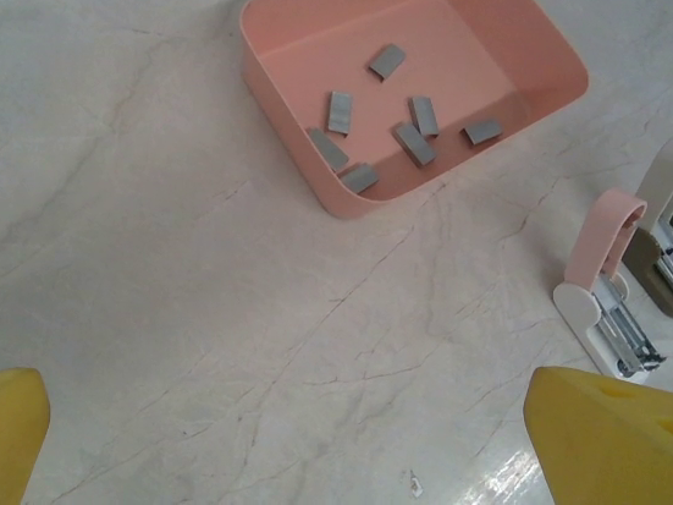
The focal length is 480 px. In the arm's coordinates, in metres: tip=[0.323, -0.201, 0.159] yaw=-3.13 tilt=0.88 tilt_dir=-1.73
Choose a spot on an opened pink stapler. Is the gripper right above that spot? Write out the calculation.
Opened pink stapler: pixel (605, 285)
Spot straight below the gripper: (224, 409)
Offset right in the picture ≈ 0.199 m
Offset up in the picture ≈ 0.059 m
Picture right, in the arm's axes = (cos(yaw), sin(yaw)) = (cos(-3.13), sin(-3.13)) = (-1.000, -0.012)
Picture up, in the arm's axes = (-sin(yaw), cos(yaw)) = (0.012, -1.000)
Move = offset right × picture right + offset up × picture up = 0.199 × (-1.000, -0.012) + 0.059 × (0.012, -1.000) = (-0.198, -0.061) m
New position = tip + move = (0.323, -0.201) + (-0.198, -0.061) = (0.125, -0.262) m
Distance to move = √((-0.198)² + (-0.061)²) = 0.207 m
Lined up (within 0.02 m)? 0.207 ≥ 0.02, so no
